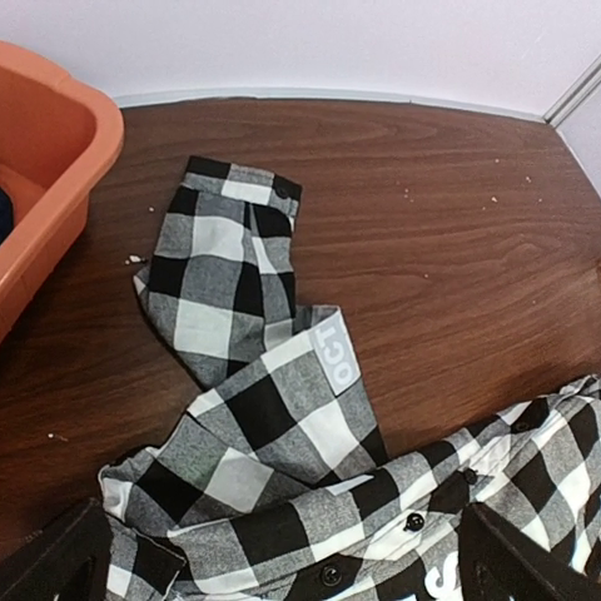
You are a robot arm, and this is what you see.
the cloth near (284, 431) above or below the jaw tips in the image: above
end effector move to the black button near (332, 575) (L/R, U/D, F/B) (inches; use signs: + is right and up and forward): 1.1, -5.4, 2.7
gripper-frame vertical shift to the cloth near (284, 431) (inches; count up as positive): -3.5
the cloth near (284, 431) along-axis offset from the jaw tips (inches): 5.7
